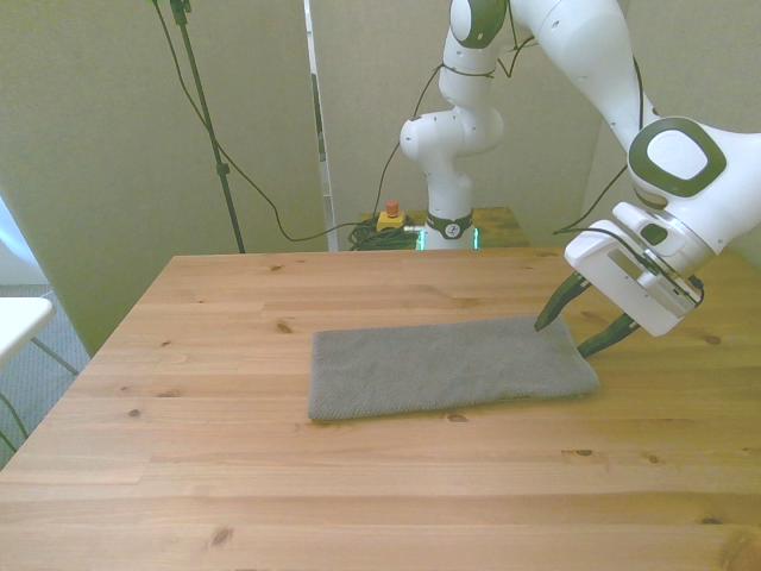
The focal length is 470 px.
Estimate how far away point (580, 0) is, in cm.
63.6
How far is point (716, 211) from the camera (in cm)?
55.2
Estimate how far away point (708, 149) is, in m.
0.55
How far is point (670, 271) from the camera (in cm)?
59.2
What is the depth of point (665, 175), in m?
0.57
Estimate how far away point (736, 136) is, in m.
0.56
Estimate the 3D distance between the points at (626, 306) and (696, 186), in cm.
17.0
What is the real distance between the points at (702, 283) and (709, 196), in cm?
13.4
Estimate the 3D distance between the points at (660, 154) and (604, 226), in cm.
10.8
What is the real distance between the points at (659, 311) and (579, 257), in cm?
14.9
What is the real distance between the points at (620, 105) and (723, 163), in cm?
21.2
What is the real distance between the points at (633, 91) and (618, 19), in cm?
10.9
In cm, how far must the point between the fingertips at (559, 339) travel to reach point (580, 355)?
4.1
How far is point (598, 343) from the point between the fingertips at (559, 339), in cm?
5.4
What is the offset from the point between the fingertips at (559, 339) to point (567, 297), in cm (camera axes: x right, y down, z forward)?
-0.7, -6.2, -4.6
